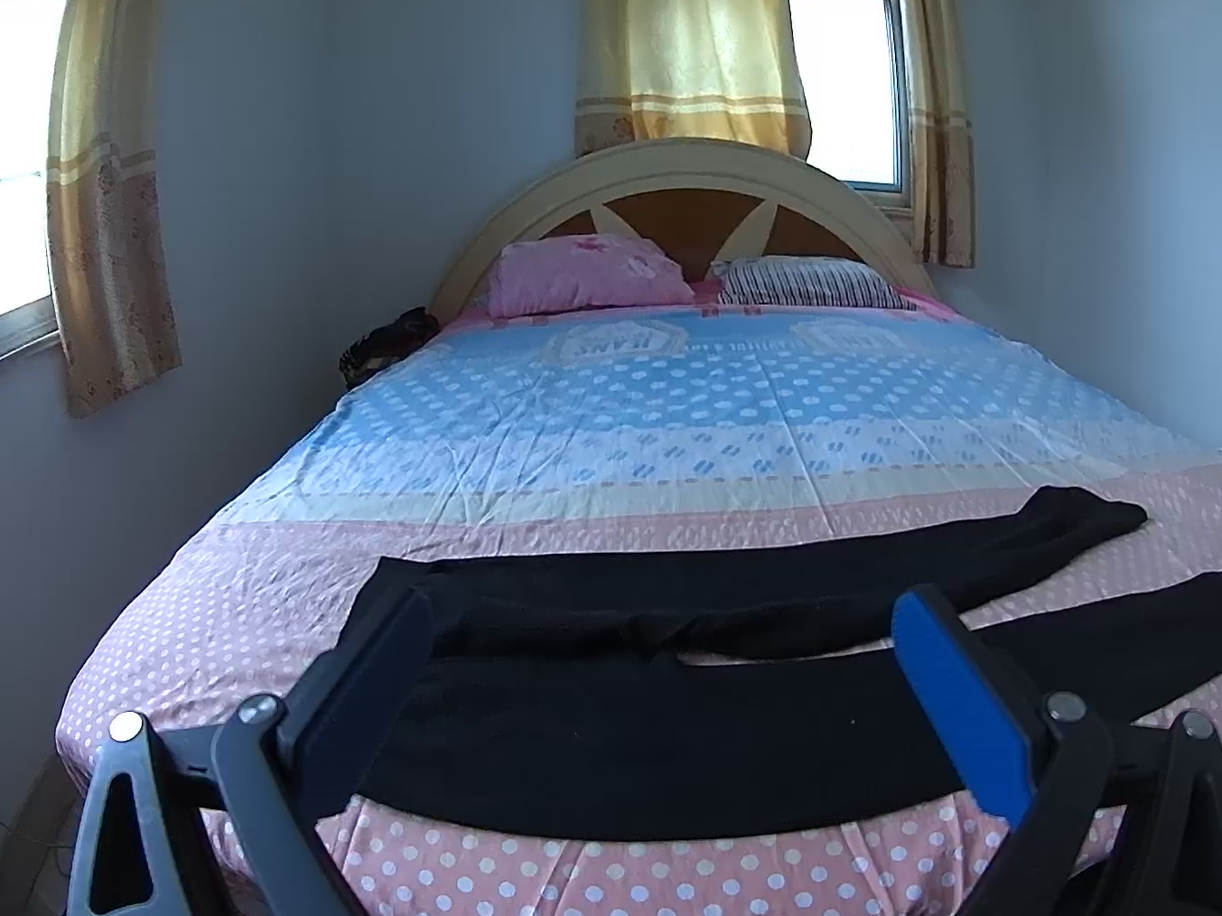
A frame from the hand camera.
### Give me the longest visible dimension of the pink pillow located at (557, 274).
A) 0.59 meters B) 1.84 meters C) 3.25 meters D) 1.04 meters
A) 0.59 meters

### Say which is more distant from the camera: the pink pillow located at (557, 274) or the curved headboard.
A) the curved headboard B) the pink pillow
A) the curved headboard

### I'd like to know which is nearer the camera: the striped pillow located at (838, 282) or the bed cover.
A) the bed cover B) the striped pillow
A) the bed cover

